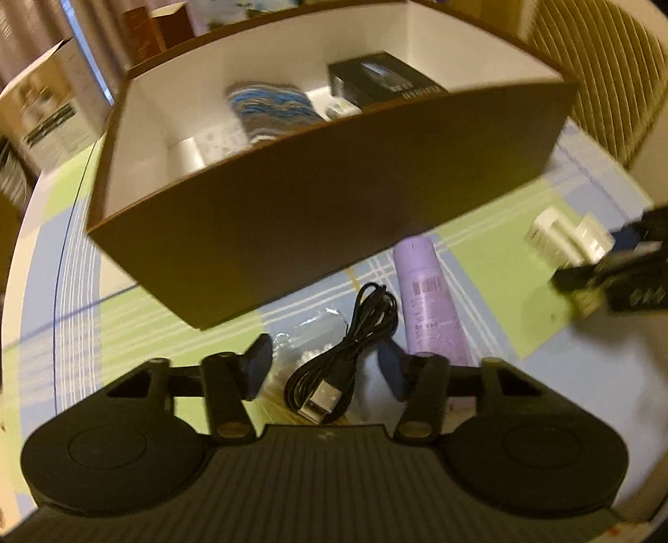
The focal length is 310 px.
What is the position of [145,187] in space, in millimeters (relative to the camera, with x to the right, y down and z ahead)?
(-132, -57, 195)

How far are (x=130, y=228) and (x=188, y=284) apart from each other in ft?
0.17

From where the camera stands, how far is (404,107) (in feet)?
0.40

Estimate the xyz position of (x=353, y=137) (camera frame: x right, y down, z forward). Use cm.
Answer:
(1.1, -5.5, 12.7)

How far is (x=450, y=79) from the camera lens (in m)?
0.30

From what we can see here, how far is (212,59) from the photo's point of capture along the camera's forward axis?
0.837 feet

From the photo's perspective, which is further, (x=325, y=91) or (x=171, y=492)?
(x=325, y=91)

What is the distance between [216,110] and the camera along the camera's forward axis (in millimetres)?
307

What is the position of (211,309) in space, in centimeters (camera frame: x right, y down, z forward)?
(-7.3, 2.7, 18.7)

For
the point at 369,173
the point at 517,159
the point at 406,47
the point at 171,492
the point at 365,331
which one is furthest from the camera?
the point at 406,47

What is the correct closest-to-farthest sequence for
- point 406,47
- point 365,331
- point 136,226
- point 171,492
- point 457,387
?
point 171,492 < point 457,387 < point 136,226 < point 365,331 < point 406,47

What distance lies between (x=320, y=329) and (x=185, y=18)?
0.46 metres

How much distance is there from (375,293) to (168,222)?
0.12 m

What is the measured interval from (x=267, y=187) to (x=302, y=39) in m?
0.26

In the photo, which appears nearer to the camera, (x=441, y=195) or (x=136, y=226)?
(x=136, y=226)

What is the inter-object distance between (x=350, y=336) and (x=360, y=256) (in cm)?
6.3

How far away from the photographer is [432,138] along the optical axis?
5.74 inches

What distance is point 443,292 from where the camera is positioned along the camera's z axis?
0.579ft

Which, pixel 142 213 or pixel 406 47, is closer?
pixel 142 213

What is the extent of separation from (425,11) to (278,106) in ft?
0.72

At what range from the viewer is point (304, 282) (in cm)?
20.9

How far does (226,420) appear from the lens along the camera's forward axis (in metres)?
0.06

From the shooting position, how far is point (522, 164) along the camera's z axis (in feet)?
0.69
